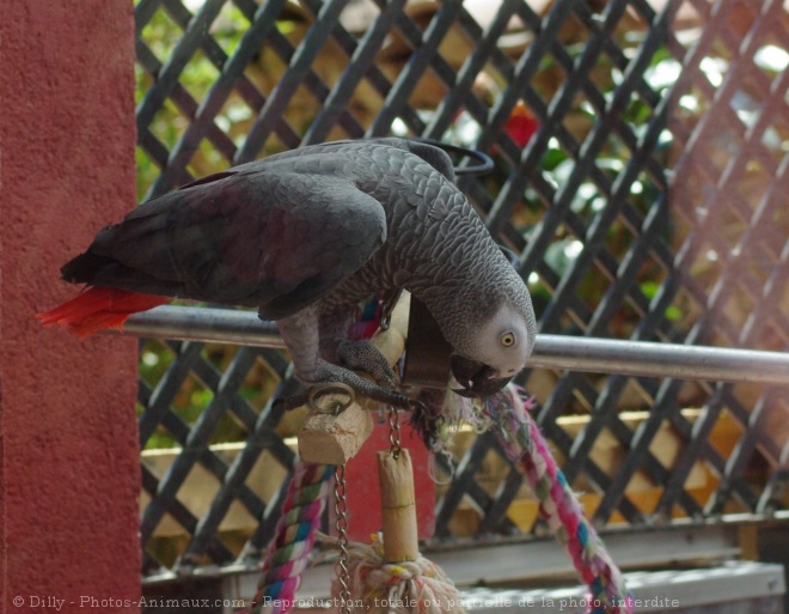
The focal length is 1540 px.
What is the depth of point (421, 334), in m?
0.95
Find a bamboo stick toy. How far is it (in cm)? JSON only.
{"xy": [398, 506], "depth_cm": 91.3}
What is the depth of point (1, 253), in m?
1.08
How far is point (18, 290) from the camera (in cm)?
110.2
